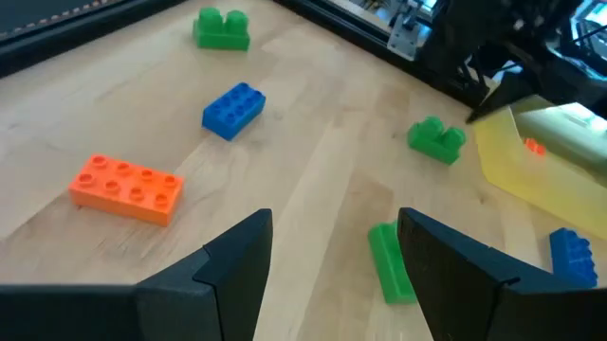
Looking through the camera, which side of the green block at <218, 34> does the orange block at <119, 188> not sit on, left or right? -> Right.
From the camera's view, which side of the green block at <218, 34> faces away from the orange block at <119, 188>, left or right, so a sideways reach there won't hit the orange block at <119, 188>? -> Right.
